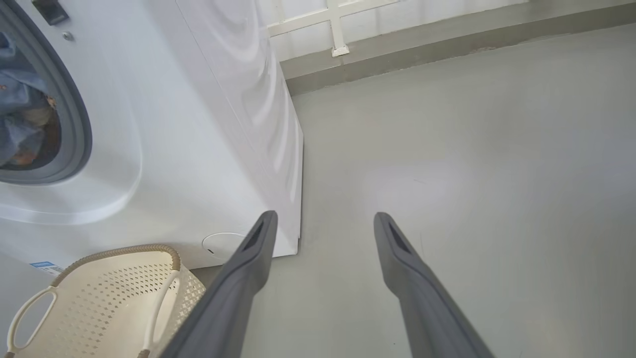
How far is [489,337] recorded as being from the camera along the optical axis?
0.301 m

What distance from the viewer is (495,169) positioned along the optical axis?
0.485 meters

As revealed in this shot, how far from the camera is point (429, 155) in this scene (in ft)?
1.842

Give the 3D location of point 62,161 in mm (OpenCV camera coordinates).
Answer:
(-337, -20, 309)

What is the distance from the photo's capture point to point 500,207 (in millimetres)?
425

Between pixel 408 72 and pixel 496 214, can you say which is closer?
pixel 496 214

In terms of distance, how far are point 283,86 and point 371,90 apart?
0.383m

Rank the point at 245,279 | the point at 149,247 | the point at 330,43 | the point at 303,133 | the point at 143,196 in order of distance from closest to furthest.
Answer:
the point at 245,279 → the point at 143,196 → the point at 149,247 → the point at 303,133 → the point at 330,43

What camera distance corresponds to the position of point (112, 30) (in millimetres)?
193

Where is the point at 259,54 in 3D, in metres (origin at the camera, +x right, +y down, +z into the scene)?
(-0.104, -0.220, 0.439)

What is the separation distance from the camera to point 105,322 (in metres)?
0.467

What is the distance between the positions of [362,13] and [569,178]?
839 millimetres

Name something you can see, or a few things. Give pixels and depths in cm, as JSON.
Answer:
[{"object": "washing machine", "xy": [209, 124], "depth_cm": 25.8}]

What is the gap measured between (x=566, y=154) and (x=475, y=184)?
0.188 metres

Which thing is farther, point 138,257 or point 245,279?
point 138,257

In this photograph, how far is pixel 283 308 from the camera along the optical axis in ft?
1.324

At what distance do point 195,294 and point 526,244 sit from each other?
0.534 metres

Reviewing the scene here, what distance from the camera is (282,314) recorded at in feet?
1.298
